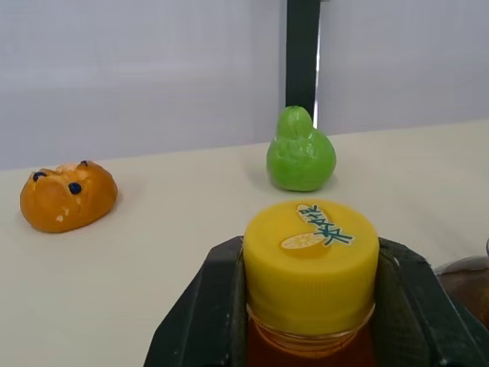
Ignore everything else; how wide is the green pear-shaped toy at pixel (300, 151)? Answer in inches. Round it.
3 in
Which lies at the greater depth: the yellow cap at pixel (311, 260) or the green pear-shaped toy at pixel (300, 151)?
the green pear-shaped toy
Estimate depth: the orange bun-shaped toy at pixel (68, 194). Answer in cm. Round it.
33 cm
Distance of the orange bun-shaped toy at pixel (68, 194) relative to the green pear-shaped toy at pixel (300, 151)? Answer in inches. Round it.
9 in
